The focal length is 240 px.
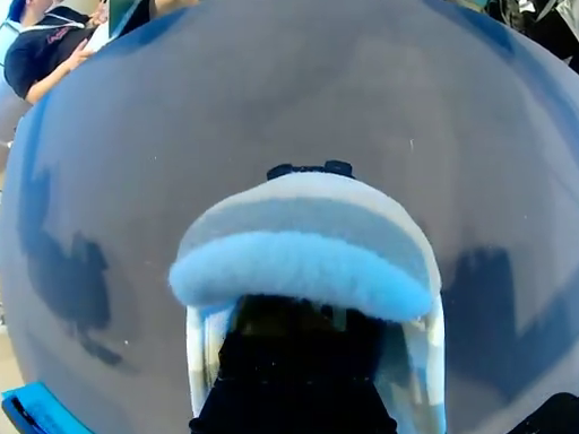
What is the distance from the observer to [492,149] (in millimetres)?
133

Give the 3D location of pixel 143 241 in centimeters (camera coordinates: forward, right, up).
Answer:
(16.4, -11.6, -1.9)

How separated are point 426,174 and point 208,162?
0.152 m

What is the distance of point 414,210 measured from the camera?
138 mm

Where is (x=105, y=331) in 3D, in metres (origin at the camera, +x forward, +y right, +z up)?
(0.161, -0.180, -0.111)

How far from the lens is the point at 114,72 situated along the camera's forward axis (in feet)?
0.673

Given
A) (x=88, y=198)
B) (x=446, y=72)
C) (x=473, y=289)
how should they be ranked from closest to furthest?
(x=473, y=289) → (x=446, y=72) → (x=88, y=198)

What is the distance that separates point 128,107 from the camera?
0.187m

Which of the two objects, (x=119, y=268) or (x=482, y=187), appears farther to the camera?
(x=119, y=268)

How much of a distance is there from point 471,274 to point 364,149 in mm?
114

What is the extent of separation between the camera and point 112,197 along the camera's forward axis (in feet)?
0.573

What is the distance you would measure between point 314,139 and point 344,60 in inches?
3.11

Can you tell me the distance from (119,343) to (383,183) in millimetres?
260

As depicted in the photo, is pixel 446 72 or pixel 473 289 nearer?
pixel 473 289

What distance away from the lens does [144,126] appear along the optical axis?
0.179 m

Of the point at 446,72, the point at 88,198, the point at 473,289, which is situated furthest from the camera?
the point at 88,198

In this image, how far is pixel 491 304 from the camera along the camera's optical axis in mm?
120

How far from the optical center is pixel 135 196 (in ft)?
0.558

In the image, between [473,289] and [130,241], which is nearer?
[473,289]

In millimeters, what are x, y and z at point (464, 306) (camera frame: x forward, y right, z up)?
(124, 120, -62)

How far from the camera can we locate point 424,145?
142mm

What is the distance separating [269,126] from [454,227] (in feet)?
0.476

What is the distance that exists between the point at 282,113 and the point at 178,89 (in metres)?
0.107
